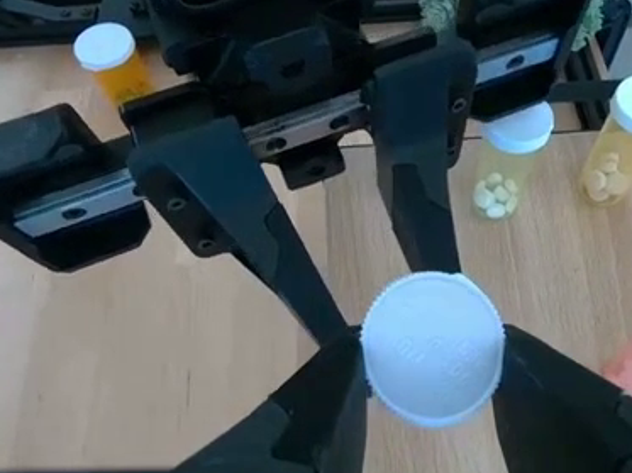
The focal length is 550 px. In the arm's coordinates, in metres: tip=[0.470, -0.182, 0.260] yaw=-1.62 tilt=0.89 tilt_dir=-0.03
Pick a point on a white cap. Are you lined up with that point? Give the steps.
White cap: at (431, 346)
Going straight down, the gripper lands at: (433, 353)
Error right in the image ≈ -0.002 m
Error up in the image ≈ -0.007 m
Image right, in the arm's axes = (cos(yaw), sin(yaw)) = (cos(-1.62), sin(-1.62)) = (-0.049, -0.999)
Image up, in the arm's axes = (-sin(yaw), cos(yaw)) = (0.999, -0.049)
Move = error right × image right + error up × image up = -0.002 × (-0.049, -0.999) + (-0.007) × (0.999, -0.049) = (-0.007, 0.002) m
New position = tip + move = (0.470, -0.182) + (-0.007, 0.002) = (0.463, -0.180) m
Length of the move = √((-0.007)² + 0.002²) = 0.007 m
Lined up (within 0.02 m)? 0.007 < 0.02, so yes
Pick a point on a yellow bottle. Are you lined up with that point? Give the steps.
Yellow bottle: at (627, 134)
Going straight down, the gripper lands at: (433, 353)
Error right in the image ≈ 0.087 m
Error up in the image ≈ 0.115 m
Image right, in the arm's axes = (cos(yaw), sin(yaw)) = (cos(-1.62), sin(-1.62)) = (-0.049, -0.999)
Image up, in the arm's axes = (-sin(yaw), cos(yaw)) = (0.999, -0.049)
Move = error right × image right + error up × image up = 0.087 × (-0.049, -0.999) + 0.115 × (0.999, -0.049) = (0.111, -0.093) m
New position = tip + move = (0.470, -0.182) + (0.111, -0.093) = (0.581, -0.275) m
Length of the move = √(0.111² + (-0.093)²) = 0.145 m
Lined up (within 0.02 m)? 0.145 ≥ 0.02, so no
